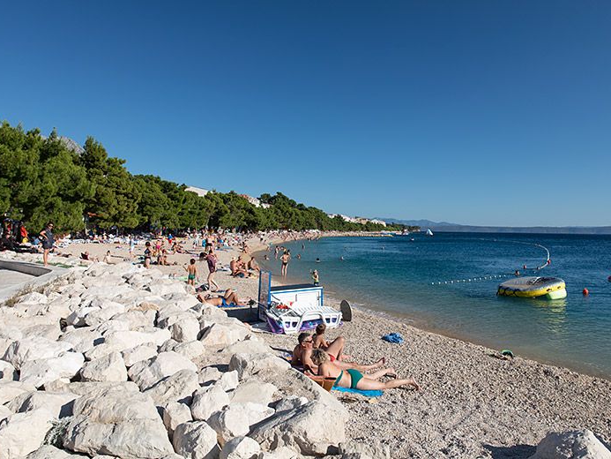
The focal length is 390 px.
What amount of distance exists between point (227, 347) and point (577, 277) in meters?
34.6

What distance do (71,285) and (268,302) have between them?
555 cm

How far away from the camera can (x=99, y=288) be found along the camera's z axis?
35.8 feet

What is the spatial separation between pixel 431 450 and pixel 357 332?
6634 millimetres

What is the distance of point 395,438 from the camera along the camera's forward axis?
4776mm

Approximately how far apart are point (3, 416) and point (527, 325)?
15453mm

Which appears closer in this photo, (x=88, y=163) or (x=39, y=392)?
(x=39, y=392)

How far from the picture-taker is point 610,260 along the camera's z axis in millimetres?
50987

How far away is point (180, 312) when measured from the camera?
874 cm

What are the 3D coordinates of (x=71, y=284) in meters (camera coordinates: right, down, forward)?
(-6.62, 1.57, 11.32)

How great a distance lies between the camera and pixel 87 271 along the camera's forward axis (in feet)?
44.6

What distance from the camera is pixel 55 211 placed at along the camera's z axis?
21547mm

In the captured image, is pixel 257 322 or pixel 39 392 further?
pixel 257 322

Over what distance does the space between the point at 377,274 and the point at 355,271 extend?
7.04 feet

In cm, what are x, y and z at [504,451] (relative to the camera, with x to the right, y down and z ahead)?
(251, 280, 481)

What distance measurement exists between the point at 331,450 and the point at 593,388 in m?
7.09

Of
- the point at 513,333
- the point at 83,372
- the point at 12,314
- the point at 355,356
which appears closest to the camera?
the point at 83,372

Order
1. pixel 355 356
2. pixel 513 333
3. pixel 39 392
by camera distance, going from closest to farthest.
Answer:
1. pixel 39 392
2. pixel 355 356
3. pixel 513 333

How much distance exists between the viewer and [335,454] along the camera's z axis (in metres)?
3.89

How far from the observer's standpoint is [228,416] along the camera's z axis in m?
3.98

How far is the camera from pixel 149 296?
10.6 metres

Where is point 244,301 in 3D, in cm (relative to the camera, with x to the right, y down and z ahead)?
(-210, 250, 1360)

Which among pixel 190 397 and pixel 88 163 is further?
pixel 88 163
